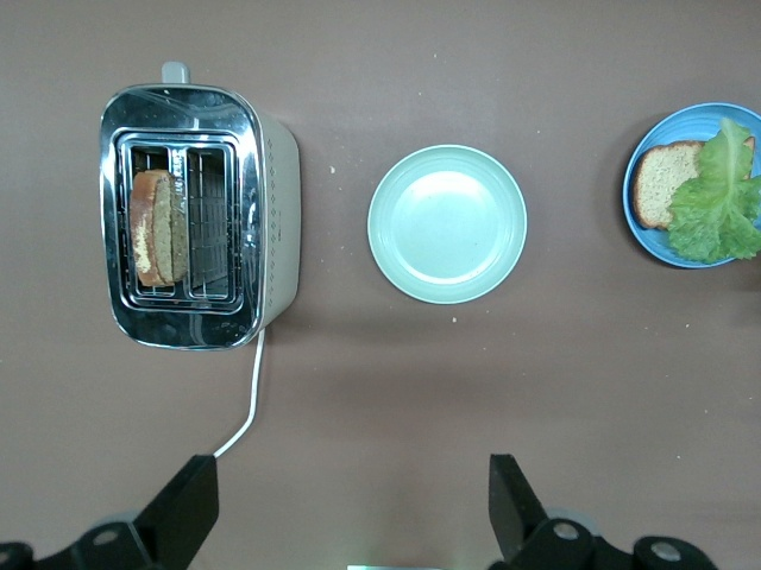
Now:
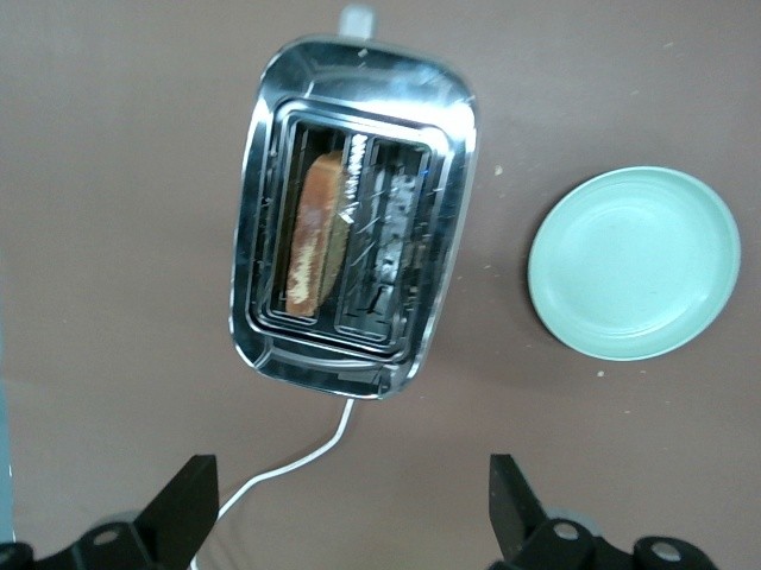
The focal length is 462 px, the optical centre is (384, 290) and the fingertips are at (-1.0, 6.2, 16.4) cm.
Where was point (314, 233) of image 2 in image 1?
[143, 216]
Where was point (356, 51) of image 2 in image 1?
[162, 91]
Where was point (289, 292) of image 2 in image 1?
[137, 264]
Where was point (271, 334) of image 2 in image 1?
[143, 309]
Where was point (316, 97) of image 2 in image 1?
[141, 128]
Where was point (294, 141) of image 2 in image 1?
[133, 161]
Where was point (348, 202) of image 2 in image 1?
[178, 198]
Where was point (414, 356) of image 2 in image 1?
[254, 307]
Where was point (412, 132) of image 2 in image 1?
[212, 141]
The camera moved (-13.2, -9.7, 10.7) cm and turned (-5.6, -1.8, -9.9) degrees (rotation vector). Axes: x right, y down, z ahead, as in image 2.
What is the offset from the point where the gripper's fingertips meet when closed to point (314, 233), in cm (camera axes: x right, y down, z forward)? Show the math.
Match in image 1: (143, 216)
Lens distortion: small
Corrected for the turn = (143, 216) rotated by (5.6, 1.8, 9.9) degrees = (176, 131)
Disparity in x = 176 - 314 = -138 px
Pixels from centre = 176 - 384 = -208 px
Depth = (focal length * move right - pixels from centre * move ahead) / disparity = (462 * (-13.2) - (-208) * 10.7) / (-138) = (-6098.4 - (-2225.6)) / (-138) = -3872.8 / (-138) = 28.1 cm
Right of the camera = (x - centre x) * depth / focal length = (314 - 384) * 28.1 / 462 = -4.3 cm
Down from the camera = (y - centre y) * depth / focal length = (233 - 290) * 28.1 / 462 = -3.5 cm
Offset = (right, down, depth) - fingertips = (-4.3, -3.5, 28.1) - (-1.0, 6.2, 16.4) = (-3.3, -9.7, 11.7) cm
Between the fingers? no
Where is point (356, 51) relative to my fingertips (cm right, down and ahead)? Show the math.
Match in image 1: (162, 91)
Lens distortion: small
Corrected for the turn = (162, 91) rotated by (5.6, 1.8, 9.9) degrees = (211, 2)
Disparity in x = 211 - 356 = -145 px
Pixels from centre = 211 - 384 = -173 px
Depth = (focal length * move right - pixels from centre * move ahead) / disparity = (462 * (-13.2) - (-173) * 10.7) / (-145) = (-6098.4 - (-1851.1)) / (-145) = -4247.3 / (-145) = 29.3 cm
Right of the camera = (x - centre x) * depth / focal length = (356 - 384) * 29.3 / 462 = -1.8 cm
Down from the camera = (y - centre y) * depth / focal length = (51 - 290) * 29.3 / 462 = -15.2 cm
Offset = (right, down, depth) - fingertips = (-1.8, -15.2, 29.3) - (-1.0, 6.2, 16.4) = (-0.8, -21.4, 12.9) cm
Between the fingers? no
